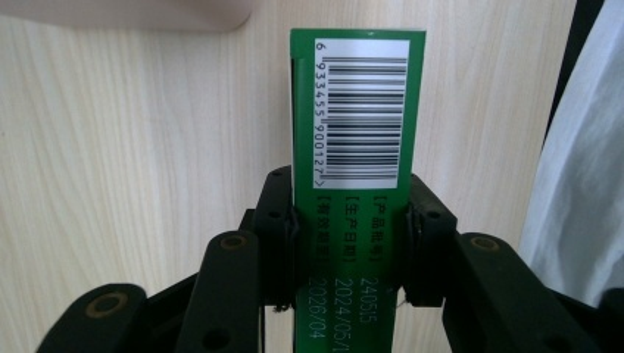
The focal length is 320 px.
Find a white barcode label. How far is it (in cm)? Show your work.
Location: (361, 65)
Edge pixels: (358, 189), (362, 41)
Span in pixels = sqrt((362 - 358)^2 + (189 - 41)^2) = 148 px
Real span ≈ 3.5 cm
Distance from the camera = focal length * real span / span in pixels = 320 * 3.5 / 148 = 7.6 cm
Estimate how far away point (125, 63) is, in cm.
22.2
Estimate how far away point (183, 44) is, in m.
0.22
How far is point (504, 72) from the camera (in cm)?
21.4
